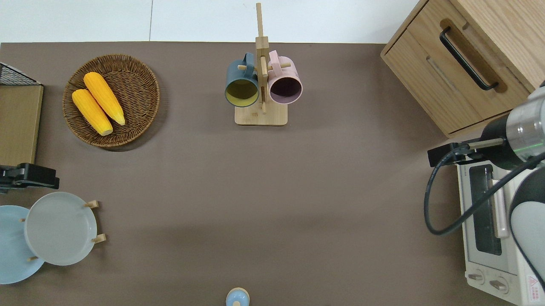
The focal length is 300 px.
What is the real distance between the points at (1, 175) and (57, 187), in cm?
10.5
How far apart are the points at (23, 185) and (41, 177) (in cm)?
3.4
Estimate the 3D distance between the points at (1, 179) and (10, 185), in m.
0.027
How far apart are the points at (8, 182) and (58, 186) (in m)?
0.081
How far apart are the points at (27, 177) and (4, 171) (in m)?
0.033
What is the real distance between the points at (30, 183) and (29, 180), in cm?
3.4
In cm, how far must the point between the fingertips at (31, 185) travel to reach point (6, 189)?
4.3
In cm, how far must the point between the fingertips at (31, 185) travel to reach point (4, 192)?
4.3
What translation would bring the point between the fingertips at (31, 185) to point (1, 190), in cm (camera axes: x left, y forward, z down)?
4.1, -1.4, 0.7
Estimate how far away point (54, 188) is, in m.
0.528
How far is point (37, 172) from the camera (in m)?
0.465
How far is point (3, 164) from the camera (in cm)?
45.9
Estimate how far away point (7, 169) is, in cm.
44.7
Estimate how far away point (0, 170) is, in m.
0.434
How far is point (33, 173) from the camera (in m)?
0.456
